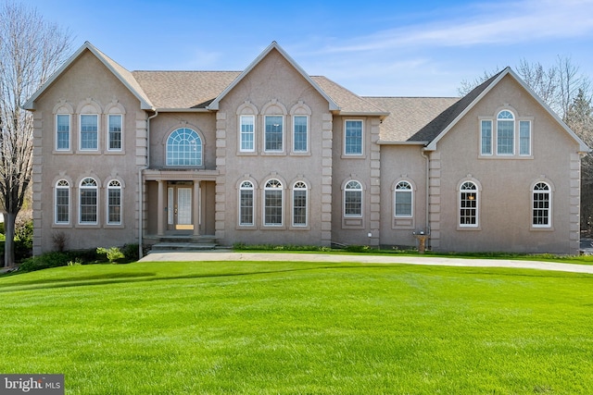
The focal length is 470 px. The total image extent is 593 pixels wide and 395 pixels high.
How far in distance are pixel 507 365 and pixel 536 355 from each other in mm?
680

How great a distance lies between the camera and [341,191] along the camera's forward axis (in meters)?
23.7

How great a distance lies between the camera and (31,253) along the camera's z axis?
25750 mm

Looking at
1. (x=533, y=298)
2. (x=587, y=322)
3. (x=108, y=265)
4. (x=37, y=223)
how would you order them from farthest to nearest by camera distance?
(x=37, y=223) > (x=108, y=265) > (x=533, y=298) > (x=587, y=322)

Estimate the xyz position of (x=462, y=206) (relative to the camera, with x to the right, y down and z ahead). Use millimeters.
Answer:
(8160, 455, 23141)

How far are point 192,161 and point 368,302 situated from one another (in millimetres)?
15857

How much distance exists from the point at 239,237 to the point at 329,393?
17.9 meters

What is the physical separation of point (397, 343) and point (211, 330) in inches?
115

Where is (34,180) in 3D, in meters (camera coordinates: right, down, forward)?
(-12.56, -0.80, 22.62)

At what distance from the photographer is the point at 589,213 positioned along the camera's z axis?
119 feet

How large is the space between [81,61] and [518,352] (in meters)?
22.6

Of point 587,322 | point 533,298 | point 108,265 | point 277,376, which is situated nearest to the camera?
point 277,376

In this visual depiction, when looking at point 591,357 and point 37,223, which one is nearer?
point 591,357

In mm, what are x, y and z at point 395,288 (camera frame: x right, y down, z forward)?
(2347, 2160, 11219)

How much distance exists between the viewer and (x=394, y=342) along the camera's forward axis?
6.88 meters

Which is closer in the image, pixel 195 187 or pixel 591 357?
pixel 591 357

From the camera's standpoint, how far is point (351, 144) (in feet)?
77.9

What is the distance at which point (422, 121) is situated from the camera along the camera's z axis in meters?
25.5

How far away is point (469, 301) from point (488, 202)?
14.5 m

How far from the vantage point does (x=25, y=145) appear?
25.4m

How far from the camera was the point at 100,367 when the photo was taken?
19.4 feet

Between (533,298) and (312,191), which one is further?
(312,191)

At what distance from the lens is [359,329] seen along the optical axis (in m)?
7.60
